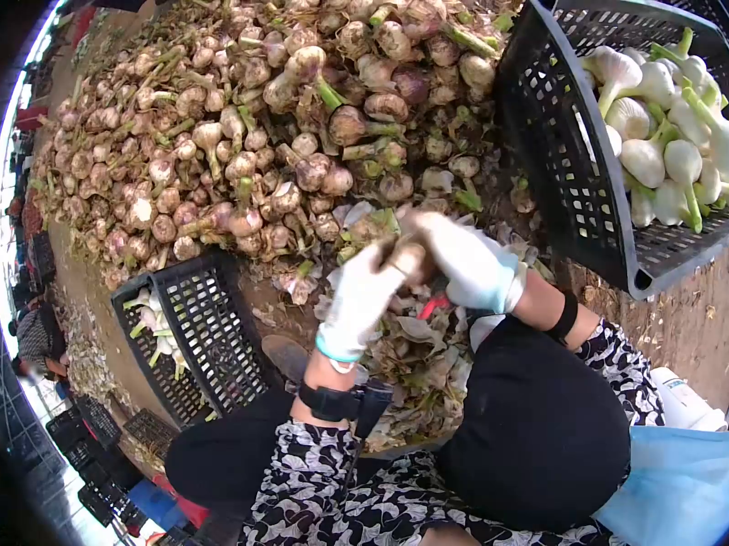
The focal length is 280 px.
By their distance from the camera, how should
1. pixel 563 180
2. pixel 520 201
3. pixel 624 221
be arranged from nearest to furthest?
1. pixel 624 221
2. pixel 563 180
3. pixel 520 201

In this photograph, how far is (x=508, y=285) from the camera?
0.25 metres

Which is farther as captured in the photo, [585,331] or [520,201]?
[520,201]

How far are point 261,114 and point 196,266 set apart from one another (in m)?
0.32

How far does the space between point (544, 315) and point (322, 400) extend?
0.24 meters

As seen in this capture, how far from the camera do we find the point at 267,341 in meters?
0.59

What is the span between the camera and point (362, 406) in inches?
10.97

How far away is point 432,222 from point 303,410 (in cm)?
23.8

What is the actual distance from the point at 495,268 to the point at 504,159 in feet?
0.95

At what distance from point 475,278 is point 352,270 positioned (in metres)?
0.12

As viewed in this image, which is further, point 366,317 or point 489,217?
point 489,217

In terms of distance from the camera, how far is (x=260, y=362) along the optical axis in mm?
632

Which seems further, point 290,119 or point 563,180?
point 290,119

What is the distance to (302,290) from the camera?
1.854ft

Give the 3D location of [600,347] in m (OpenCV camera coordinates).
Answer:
(0.253, 0.086, 0.217)

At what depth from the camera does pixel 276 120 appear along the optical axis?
0.45 meters

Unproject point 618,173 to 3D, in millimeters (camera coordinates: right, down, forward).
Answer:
(195, -76, 139)

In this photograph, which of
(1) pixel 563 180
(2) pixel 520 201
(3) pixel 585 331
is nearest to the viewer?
(3) pixel 585 331

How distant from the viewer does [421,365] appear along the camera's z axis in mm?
486

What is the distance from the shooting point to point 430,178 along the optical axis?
0.44m

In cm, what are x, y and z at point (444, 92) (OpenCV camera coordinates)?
(11.0, -25.9, 32.9)

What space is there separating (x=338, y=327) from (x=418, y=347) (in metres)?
0.27

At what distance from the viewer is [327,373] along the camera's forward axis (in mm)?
262
